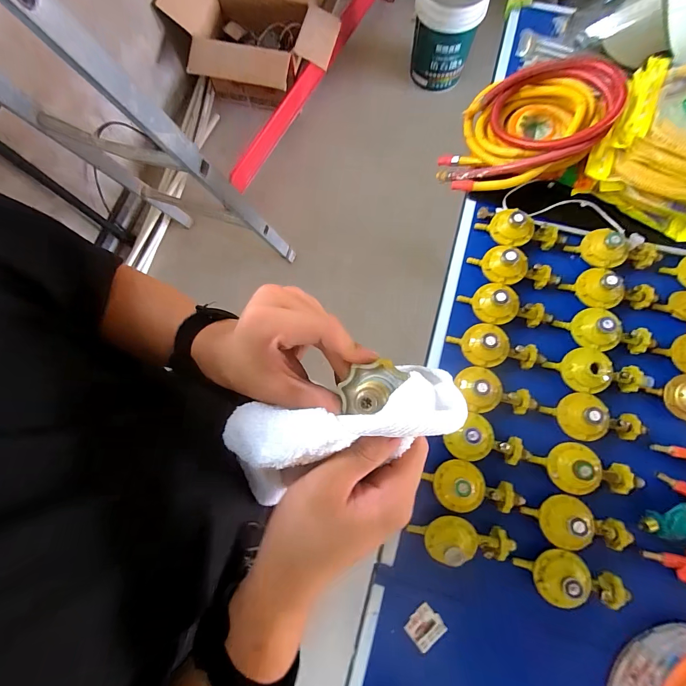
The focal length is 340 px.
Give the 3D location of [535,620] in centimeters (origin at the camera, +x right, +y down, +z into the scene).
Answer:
(31.8, 45.7, 56.5)

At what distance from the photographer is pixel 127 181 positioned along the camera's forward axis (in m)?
1.169

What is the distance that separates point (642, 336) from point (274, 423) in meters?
0.739

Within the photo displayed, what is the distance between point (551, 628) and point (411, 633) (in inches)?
9.03

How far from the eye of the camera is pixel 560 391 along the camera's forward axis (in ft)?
2.108

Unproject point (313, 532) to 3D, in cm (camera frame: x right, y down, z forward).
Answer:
(-1.6, 10.5, 18.9)

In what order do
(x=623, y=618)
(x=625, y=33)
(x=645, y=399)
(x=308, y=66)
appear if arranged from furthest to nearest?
1. (x=308, y=66)
2. (x=625, y=33)
3. (x=645, y=399)
4. (x=623, y=618)

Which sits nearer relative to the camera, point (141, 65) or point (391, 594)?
point (391, 594)

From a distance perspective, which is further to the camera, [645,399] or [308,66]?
[308,66]

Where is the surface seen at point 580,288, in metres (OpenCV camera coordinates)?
(0.473, -0.108, 0.683)

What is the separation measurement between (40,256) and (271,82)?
5.498 ft

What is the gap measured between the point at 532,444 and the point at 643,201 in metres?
0.541

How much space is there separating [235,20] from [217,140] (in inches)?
20.91

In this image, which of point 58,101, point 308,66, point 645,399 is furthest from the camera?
point 308,66

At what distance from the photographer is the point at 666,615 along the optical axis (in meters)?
0.560

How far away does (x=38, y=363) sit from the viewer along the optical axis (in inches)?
9.99

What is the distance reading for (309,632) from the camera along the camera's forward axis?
132.1 cm

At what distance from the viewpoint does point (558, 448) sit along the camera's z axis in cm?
61.1

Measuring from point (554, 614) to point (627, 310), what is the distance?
0.573m

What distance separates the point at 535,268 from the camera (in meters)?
0.674

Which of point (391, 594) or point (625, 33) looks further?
point (625, 33)

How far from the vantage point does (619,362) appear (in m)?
0.665

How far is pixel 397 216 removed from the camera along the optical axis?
217.7 cm
